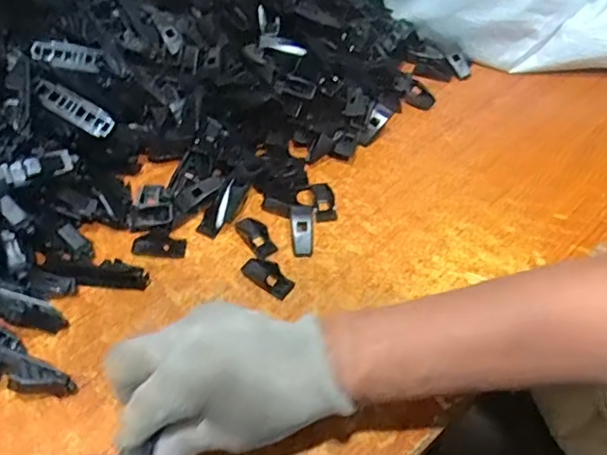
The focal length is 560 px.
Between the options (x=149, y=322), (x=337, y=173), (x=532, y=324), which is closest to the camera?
(x=532, y=324)

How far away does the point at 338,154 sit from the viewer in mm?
508

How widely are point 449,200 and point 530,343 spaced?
20.7 centimetres

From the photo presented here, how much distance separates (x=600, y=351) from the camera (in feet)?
0.96

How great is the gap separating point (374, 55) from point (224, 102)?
17.2 centimetres

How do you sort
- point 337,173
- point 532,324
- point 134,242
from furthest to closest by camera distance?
point 337,173 → point 134,242 → point 532,324

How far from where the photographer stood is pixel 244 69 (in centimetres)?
49.8

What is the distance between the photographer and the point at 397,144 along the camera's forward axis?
0.53m

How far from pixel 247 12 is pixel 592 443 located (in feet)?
1.52

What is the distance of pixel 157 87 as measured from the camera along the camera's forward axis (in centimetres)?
51.7

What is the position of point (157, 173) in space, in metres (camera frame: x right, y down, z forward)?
(-0.131, -0.048, 0.500)

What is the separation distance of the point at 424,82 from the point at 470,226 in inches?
7.56

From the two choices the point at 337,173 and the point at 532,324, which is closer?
the point at 532,324

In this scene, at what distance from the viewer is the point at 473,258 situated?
0.45 metres

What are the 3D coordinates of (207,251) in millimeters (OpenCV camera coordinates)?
(-77, 20, 445)

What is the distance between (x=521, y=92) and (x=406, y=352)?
407mm

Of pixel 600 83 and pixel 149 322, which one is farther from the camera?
pixel 600 83

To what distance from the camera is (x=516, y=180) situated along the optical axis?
0.51 m

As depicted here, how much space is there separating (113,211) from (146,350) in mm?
182

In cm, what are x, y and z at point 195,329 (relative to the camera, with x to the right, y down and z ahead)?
(-5.9, 5.6, 30.7)

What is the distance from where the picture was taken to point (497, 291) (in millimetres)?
322

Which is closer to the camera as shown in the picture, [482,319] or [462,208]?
[482,319]

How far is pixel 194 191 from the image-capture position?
1.518ft
